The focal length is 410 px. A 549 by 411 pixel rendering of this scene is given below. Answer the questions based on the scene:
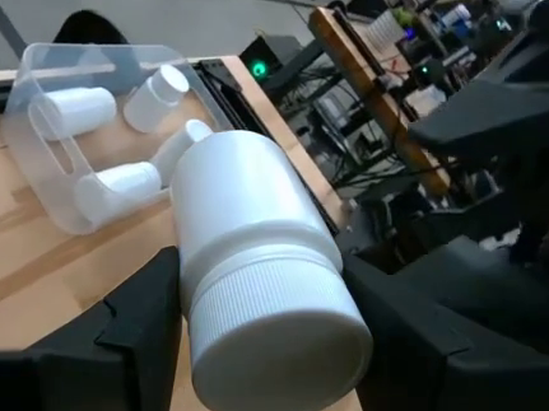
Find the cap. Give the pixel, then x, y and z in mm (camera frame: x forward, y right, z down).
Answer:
[273,316], at (74, 0, 20)

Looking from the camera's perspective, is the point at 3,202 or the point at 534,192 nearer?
the point at 534,192

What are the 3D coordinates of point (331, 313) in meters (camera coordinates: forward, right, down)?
(0.077, 0.010, 0.020)

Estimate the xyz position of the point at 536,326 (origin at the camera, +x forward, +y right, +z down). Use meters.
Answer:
(0.155, 0.091, 0.043)

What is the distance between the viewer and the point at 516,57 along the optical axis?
137 millimetres

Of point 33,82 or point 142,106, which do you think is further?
point 142,106

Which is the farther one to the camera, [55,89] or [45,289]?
[55,89]

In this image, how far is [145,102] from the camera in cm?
43.2

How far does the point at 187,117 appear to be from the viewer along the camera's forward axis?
1.711 ft

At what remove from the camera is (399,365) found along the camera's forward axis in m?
0.075

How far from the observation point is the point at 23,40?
5.147 ft

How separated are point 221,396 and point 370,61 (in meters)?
1.781

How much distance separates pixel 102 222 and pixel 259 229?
0.941ft

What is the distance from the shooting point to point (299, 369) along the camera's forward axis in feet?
0.272

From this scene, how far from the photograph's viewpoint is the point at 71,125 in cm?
34.8

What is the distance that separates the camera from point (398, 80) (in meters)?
1.719

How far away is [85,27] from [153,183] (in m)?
0.211

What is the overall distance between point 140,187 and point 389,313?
31.8 centimetres

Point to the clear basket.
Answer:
(57, 160)
